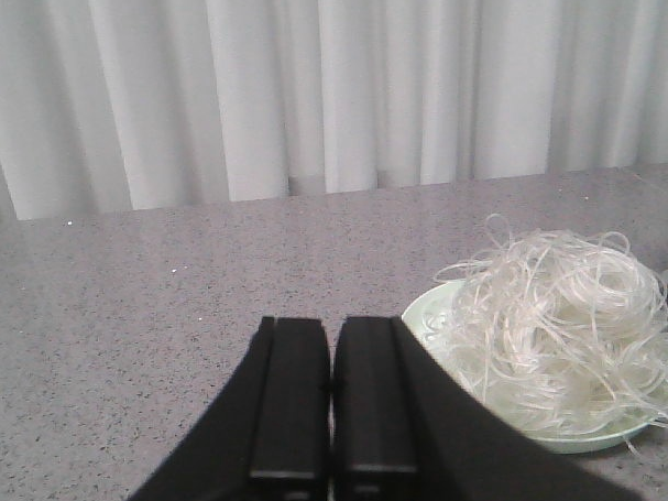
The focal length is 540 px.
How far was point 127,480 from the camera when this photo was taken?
0.335 meters

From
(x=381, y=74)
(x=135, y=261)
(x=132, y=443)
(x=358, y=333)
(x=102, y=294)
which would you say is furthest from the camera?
(x=381, y=74)

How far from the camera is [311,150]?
0.745 m

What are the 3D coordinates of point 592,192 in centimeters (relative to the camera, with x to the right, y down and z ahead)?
(32.3, -7.3, 67.5)

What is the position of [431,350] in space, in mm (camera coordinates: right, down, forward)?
(72, 74, 402)

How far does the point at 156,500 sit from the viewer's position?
2.49 inches

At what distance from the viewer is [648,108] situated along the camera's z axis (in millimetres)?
742

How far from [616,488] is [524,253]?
327 mm

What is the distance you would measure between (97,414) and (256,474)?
36.3 centimetres

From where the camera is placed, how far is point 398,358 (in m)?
0.100

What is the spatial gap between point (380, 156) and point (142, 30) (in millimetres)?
343

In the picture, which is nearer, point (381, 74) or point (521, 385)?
point (521, 385)

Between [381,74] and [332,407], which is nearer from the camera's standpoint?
[332,407]

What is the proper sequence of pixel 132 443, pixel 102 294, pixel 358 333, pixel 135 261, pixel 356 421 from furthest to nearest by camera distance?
pixel 135 261 → pixel 102 294 → pixel 132 443 → pixel 358 333 → pixel 356 421

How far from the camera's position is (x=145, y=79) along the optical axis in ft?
2.198

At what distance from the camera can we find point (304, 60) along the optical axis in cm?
68.5

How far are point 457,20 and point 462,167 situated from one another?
7.82 inches

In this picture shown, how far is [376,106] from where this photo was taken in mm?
714

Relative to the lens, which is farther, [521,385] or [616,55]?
[616,55]

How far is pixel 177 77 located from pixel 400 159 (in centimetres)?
31.6

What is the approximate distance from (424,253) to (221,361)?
0.241m

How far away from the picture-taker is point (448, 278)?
51.4cm

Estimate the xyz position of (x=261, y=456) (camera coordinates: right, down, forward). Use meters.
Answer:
(-0.010, 0.028, 0.074)
